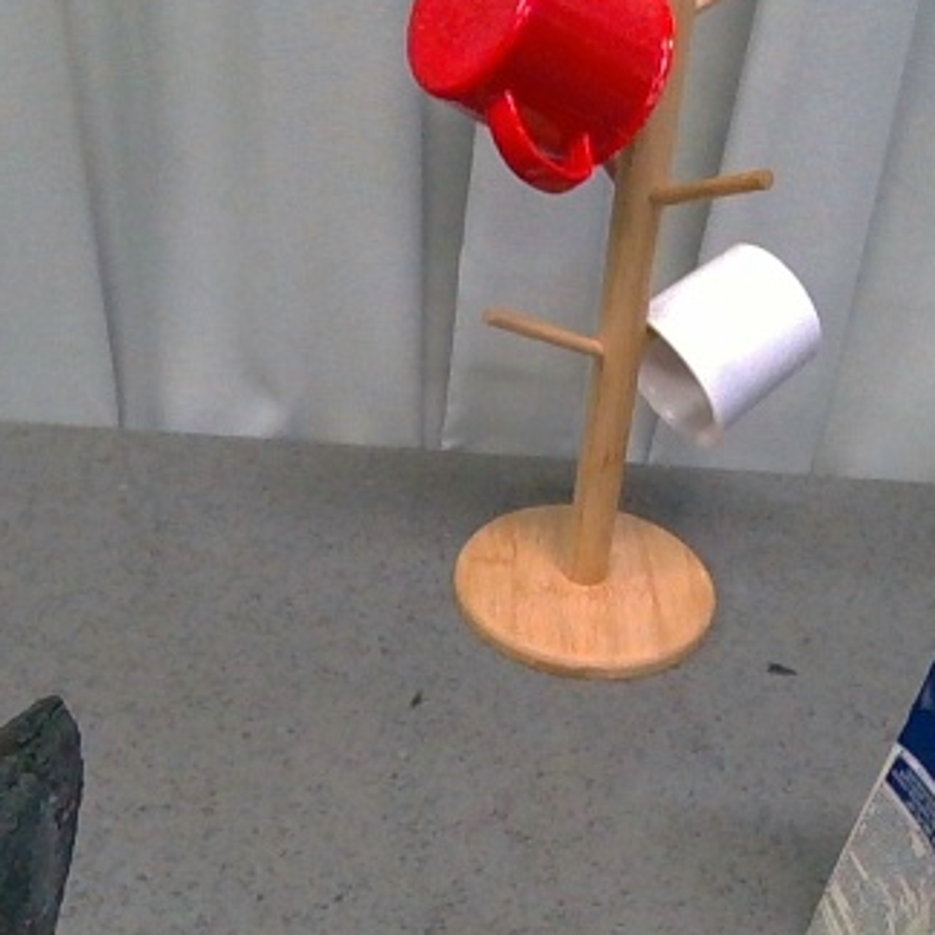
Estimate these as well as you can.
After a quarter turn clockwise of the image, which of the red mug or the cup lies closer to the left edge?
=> The cup.
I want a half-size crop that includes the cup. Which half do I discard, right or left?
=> Left.
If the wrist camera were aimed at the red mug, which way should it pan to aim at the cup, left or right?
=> Right.
